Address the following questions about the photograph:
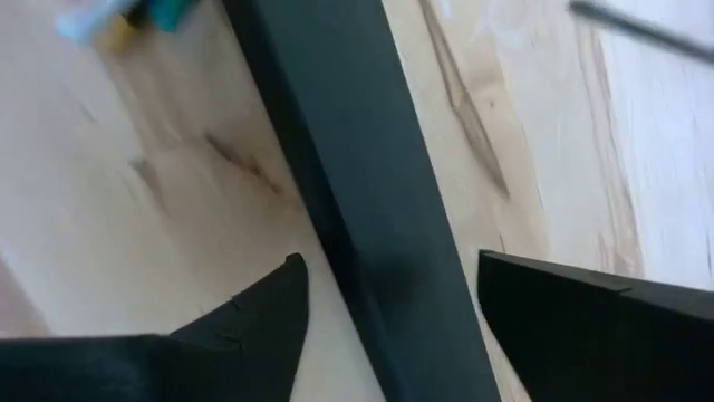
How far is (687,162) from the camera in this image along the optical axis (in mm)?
165

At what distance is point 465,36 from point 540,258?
96 millimetres

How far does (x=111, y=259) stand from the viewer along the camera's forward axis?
0.376 ft

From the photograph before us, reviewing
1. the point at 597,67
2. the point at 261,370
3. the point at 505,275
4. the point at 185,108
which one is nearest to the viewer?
the point at 261,370

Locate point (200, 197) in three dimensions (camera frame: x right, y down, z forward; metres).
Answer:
(-0.052, -0.002, 0.118)

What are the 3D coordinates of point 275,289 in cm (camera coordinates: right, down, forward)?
(-1.8, 1.8, 7.7)

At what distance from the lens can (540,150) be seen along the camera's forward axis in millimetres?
146

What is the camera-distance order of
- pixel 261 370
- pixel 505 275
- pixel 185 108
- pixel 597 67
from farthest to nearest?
1. pixel 597 67
2. pixel 185 108
3. pixel 505 275
4. pixel 261 370

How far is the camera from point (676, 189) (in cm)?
16.6

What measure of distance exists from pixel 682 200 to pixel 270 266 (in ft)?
0.62

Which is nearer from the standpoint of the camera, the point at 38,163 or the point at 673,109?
the point at 38,163

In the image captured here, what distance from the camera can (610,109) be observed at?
0.15 meters

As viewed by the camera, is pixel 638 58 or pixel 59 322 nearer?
pixel 59 322

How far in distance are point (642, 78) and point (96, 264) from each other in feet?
0.72

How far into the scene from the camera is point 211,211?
120 millimetres

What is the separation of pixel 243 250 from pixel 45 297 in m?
0.06

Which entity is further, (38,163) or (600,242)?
(600,242)

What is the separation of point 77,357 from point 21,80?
0.359ft

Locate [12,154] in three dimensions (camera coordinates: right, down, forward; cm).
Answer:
(-10.1, -1.4, 10.4)

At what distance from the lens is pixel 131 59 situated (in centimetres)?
10.8

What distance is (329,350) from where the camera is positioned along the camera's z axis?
0.14 metres

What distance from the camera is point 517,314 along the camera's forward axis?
8.6 cm

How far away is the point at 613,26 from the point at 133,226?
19.4 cm
